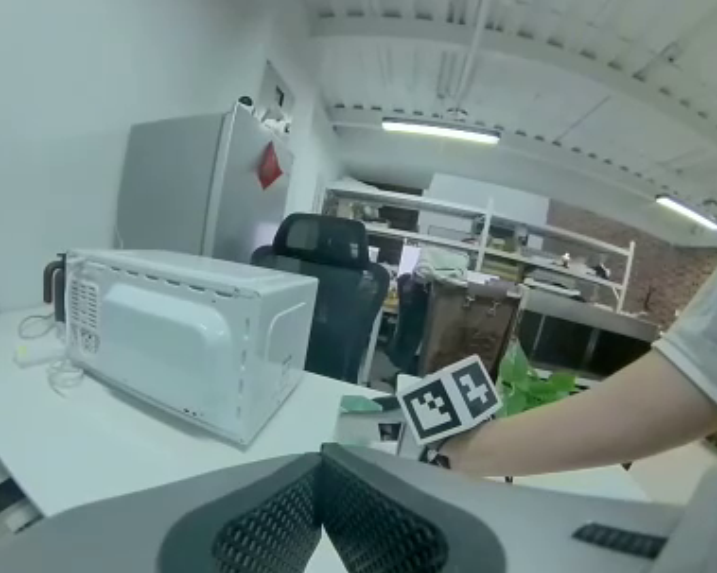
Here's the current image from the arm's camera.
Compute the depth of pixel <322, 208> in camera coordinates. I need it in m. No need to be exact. Approx. 3.41 m
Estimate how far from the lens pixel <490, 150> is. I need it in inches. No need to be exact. Approx. 142 in
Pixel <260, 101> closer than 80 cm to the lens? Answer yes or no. No
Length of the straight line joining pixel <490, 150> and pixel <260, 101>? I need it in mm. Approx. 3270 mm
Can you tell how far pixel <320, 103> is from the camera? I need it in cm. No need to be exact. Approx. 296 cm
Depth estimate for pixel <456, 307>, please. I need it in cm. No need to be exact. Approx. 110 cm
